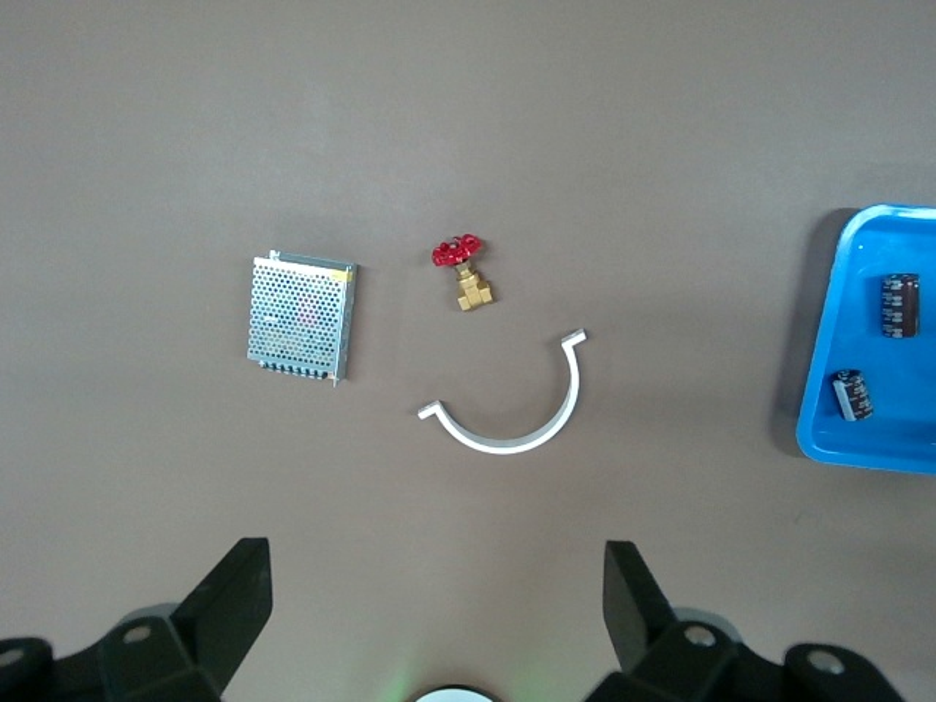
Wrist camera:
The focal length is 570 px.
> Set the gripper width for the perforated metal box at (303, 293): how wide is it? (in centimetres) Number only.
10.7
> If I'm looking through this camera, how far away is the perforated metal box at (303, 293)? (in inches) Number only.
23.2
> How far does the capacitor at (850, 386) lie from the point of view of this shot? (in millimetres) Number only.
572
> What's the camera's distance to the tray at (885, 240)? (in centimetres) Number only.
56.7
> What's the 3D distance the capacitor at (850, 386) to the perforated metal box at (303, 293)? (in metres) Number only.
0.569
